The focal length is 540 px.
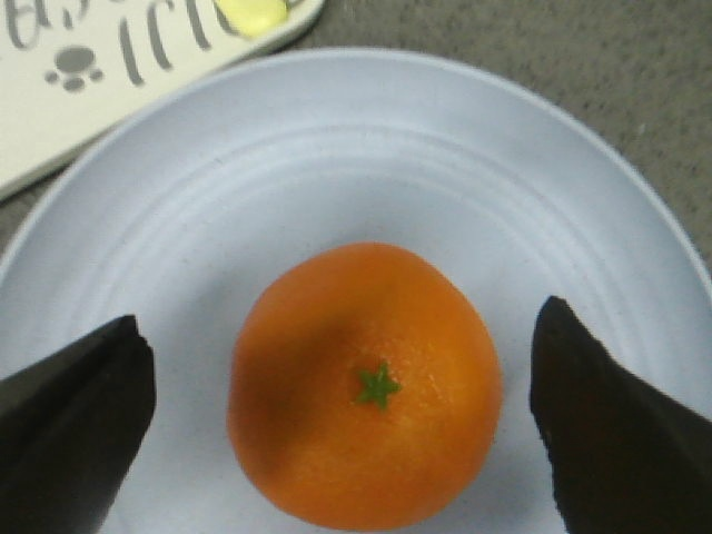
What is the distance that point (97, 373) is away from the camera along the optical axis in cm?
8.3

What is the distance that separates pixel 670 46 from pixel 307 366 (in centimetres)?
20.9

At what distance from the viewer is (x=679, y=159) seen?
0.706ft

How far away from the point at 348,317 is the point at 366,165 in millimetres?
84

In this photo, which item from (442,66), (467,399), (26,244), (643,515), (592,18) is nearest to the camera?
(643,515)

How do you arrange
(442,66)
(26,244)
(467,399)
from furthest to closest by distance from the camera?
1. (442,66)
2. (26,244)
3. (467,399)

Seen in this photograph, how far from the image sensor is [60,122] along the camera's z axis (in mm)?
203

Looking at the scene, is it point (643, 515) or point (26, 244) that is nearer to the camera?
point (643, 515)

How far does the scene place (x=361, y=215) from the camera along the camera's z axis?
201 millimetres

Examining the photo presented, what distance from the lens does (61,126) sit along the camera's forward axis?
0.202 m

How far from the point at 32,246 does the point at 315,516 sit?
114mm

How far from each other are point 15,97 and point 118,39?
4.4 cm

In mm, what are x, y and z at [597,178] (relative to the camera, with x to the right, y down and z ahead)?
(80, -21, 181)

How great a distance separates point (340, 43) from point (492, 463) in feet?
0.551

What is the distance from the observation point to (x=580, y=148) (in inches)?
7.14

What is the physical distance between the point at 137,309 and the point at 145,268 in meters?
0.014

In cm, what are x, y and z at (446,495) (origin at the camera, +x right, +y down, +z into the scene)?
(2.1, 6.0, 13.0)

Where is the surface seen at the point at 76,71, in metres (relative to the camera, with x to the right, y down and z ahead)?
(-0.108, -0.066, 0.212)

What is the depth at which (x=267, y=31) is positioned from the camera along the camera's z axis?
211 mm

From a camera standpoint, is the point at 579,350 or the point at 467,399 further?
the point at 467,399

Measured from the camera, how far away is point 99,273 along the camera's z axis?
0.585 ft

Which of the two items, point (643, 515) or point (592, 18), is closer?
point (643, 515)

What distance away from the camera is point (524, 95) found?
183 mm
